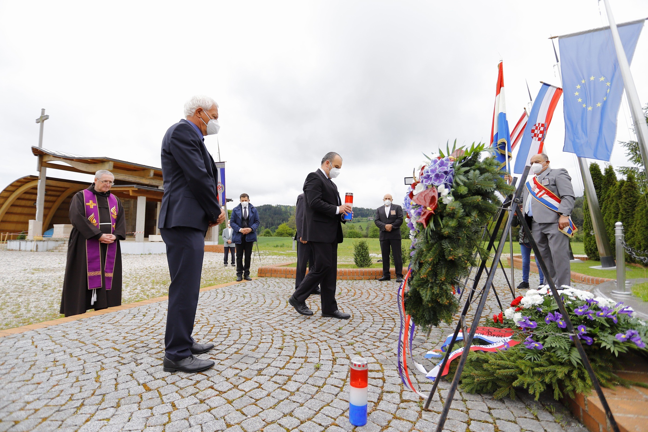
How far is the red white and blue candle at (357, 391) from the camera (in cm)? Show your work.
Edges: (358, 356), (357, 425)
Real size: about 39.9 cm
Apparent size = sqrt((358 - 357)^2 + (425 - 356)^2) = 69 px
Focal length: about 320 px
Distance = focal length * real size / apparent size = 320 * 39.9 / 69 = 185.0 cm
